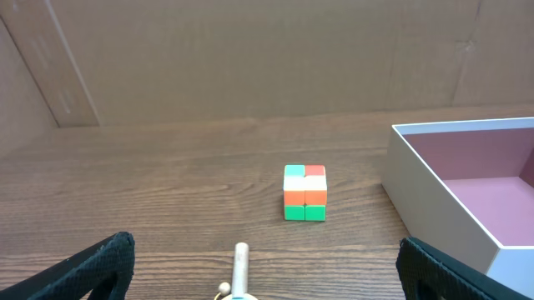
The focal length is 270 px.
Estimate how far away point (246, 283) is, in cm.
25.1
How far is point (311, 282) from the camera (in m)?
0.260
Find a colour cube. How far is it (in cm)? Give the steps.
Position in the image: (304, 177)
Opposite edges: (305, 165), (305, 220)
Span in pixels = 220 - 165 = 55 px
Actual span ≈ 6.7 cm
Depth = focal length · actual span / span in pixels = 270 · 6.7 / 55 = 32.9 cm
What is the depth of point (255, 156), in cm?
47.0
